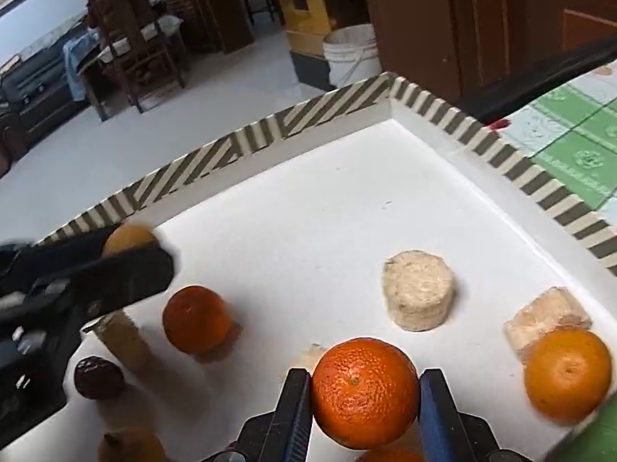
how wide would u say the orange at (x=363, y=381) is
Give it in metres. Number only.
0.029
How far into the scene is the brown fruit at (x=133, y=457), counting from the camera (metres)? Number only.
0.132
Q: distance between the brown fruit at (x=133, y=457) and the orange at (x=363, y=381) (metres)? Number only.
0.098
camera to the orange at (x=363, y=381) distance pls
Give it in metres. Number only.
0.108
